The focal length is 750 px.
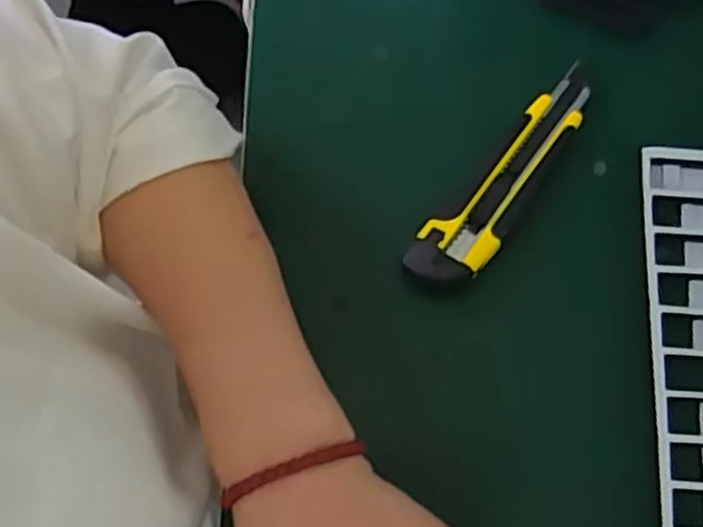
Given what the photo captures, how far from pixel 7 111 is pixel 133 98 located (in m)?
0.067

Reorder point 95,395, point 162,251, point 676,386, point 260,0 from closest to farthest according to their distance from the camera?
point 95,395
point 162,251
point 676,386
point 260,0

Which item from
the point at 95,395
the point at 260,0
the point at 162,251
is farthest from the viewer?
the point at 260,0

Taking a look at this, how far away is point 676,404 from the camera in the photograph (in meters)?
0.380

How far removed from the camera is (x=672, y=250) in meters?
0.415

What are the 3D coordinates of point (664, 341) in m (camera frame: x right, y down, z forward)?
(0.168, 0.042, 0.393)

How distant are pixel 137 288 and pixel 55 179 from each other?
0.058 metres

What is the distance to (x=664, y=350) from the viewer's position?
0.390 metres

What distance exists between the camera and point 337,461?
0.311m

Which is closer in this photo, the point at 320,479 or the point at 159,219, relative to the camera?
the point at 320,479

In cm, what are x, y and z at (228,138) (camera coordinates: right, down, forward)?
(-6.1, -6.2, 38.8)

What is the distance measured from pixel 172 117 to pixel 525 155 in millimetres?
198

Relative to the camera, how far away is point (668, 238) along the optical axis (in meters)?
0.417

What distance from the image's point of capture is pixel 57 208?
0.333 meters

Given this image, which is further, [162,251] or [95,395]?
[162,251]

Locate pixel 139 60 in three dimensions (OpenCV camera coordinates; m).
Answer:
(-0.098, -0.094, 0.364)

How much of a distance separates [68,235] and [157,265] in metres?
0.040

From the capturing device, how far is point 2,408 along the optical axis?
255 millimetres

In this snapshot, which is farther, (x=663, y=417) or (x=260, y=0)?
(x=260, y=0)

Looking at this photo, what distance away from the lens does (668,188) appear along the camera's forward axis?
42.7cm

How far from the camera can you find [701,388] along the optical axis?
384 mm

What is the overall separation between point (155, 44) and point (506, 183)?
20.0cm

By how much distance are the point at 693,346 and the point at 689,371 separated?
0.049 ft
